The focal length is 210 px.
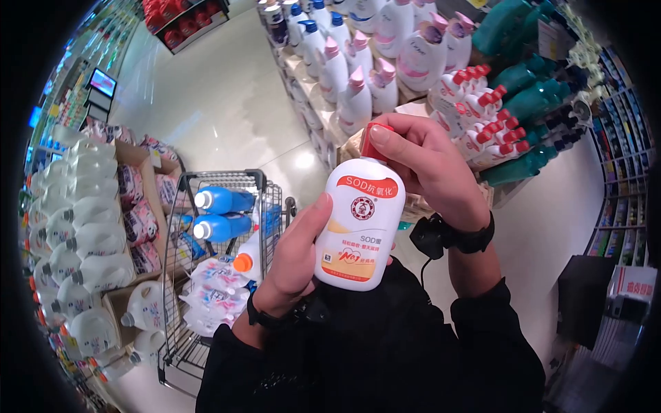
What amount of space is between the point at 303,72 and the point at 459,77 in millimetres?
528

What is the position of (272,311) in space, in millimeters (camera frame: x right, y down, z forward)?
(-79, 111, 215)

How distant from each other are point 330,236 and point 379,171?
0.223 ft

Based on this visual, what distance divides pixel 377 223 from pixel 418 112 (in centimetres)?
42.2

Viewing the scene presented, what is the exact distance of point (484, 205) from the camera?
17.6 centimetres

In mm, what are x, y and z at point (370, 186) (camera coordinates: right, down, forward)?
(23, -22, 165)

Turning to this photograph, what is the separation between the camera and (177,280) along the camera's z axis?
0.613 metres

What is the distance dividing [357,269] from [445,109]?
341 millimetres

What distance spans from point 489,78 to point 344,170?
1.744 feet

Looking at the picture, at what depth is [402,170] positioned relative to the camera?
18.0cm

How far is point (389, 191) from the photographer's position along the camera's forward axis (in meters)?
0.165

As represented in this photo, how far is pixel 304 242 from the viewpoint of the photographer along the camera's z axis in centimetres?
17.0

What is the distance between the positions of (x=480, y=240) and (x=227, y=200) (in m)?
0.729

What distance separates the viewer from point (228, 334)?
0.870 ft

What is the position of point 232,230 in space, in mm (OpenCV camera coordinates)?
(-401, 56, 705)

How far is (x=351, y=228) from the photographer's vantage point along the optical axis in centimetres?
17.4

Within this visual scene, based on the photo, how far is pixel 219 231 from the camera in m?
0.659

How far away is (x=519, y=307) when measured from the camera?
803 millimetres
